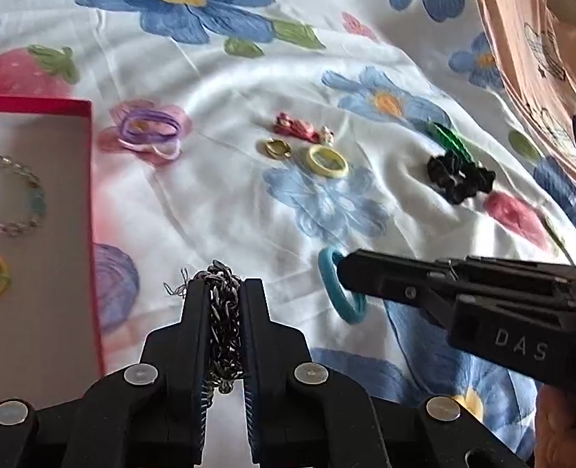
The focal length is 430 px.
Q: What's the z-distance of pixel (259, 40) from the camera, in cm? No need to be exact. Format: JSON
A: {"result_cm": 50}
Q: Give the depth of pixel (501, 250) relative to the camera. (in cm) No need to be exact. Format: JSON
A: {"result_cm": 36}
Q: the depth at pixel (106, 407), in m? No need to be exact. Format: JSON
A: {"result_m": 0.07}
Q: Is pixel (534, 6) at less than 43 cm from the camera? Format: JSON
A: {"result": false}
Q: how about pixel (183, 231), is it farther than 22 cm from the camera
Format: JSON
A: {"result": true}
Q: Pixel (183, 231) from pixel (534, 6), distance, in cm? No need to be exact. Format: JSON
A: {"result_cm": 133}
